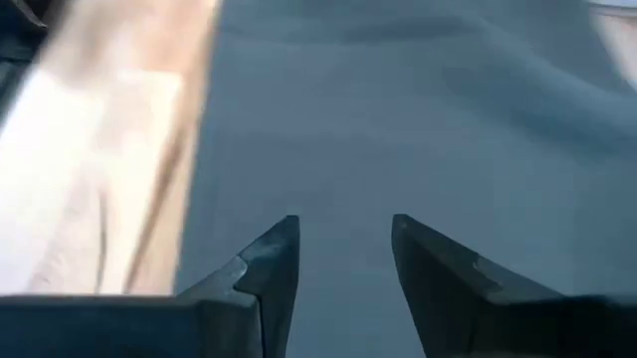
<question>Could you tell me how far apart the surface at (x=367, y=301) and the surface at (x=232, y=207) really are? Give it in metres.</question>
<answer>About 0.096 m.</answer>
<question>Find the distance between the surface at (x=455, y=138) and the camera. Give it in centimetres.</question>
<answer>About 23.5 cm.</answer>
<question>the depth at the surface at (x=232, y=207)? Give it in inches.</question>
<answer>About 7.6 in.</answer>
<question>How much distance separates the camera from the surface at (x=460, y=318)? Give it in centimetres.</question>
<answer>About 6.7 cm.</answer>
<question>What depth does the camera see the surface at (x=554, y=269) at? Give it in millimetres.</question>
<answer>About 203 mm.</answer>
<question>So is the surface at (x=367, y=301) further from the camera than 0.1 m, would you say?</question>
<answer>Yes.</answer>
